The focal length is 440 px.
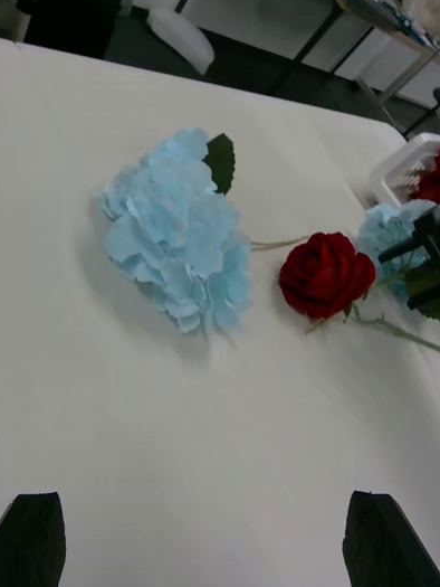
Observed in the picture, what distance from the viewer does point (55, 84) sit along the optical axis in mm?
412

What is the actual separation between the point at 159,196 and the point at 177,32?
213.4 centimetres

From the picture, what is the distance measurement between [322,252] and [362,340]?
13.2cm

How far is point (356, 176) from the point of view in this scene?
2.409 ft

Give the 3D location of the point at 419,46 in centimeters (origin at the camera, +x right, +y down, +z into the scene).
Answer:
(94.4, -117.3, 207.3)

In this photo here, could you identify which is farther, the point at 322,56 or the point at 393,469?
the point at 322,56

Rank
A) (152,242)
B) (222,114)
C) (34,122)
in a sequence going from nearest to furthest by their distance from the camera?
1. (152,242)
2. (34,122)
3. (222,114)

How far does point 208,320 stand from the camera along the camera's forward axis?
344mm

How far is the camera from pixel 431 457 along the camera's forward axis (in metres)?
0.47

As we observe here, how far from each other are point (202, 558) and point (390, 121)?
3687mm

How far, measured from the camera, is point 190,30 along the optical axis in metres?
2.11

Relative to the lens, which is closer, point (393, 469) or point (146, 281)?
point (146, 281)

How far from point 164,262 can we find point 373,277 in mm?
231

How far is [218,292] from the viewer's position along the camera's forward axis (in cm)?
32.3

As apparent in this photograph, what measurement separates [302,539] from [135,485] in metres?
0.14

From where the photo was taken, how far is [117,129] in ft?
1.42

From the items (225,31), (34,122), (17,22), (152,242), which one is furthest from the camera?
(225,31)

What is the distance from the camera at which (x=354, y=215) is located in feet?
2.14

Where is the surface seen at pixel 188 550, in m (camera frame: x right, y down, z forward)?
(-0.020, 0.160, 0.271)

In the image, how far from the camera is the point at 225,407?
34.2 cm

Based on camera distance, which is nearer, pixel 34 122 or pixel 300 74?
pixel 34 122

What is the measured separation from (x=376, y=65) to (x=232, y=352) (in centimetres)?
381.2

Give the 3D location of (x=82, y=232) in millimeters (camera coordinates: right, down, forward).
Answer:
(-109, -49, 344)
